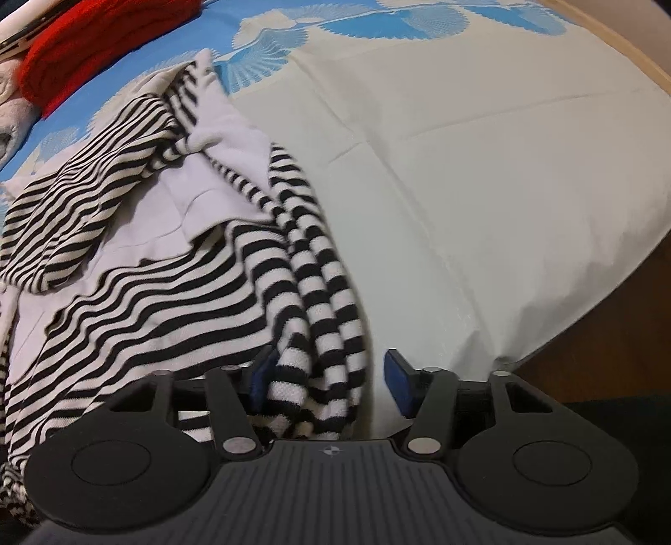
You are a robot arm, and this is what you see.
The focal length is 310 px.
### distance camera the surface at (195,47)
Measure in centimeters.
43.2

### distance camera the rolled striped sleeve located at (327,293)
Measure in centimeters.
15.7

### distance camera the surface at (193,232)
Measure in centimeters.
18.9

### distance camera the surface at (569,258)
Measure in centimeters.
16.8

### distance camera the surface at (461,120)
Measure in centimeters.
23.0

